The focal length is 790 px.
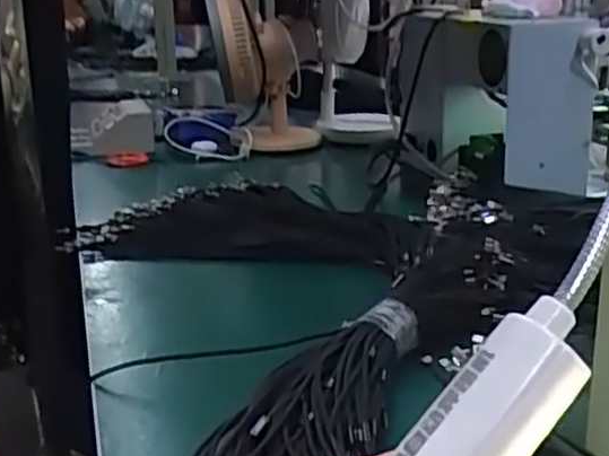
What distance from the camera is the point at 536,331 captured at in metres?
0.168

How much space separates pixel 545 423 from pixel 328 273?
0.859m

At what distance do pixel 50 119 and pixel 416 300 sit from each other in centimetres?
84.6

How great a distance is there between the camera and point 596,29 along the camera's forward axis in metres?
1.066

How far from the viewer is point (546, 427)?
164mm

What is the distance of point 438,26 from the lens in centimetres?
145.1

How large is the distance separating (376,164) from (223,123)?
408 mm

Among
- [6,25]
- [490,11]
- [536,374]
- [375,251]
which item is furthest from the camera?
[6,25]

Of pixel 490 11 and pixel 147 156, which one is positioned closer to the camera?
pixel 490 11

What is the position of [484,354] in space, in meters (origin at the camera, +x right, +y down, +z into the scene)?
(0.039, 0.028, 0.172)

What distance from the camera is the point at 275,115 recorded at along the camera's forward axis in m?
2.050

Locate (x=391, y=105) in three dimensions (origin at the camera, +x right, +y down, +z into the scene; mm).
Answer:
(202, -285, 1824)

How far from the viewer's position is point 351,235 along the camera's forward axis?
1.078m

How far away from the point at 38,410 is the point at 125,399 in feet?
3.569

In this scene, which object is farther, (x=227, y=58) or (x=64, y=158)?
(x=227, y=58)

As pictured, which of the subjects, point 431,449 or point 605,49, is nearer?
point 431,449

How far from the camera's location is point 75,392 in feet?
4.349

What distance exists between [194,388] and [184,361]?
28mm

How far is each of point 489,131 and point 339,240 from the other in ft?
1.406

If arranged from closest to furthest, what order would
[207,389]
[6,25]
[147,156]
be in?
[207,389]
[6,25]
[147,156]

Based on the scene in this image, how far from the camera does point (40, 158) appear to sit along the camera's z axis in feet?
4.406

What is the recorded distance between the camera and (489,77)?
1239 mm

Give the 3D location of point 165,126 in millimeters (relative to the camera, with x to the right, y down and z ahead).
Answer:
(-304, -223, 1772)
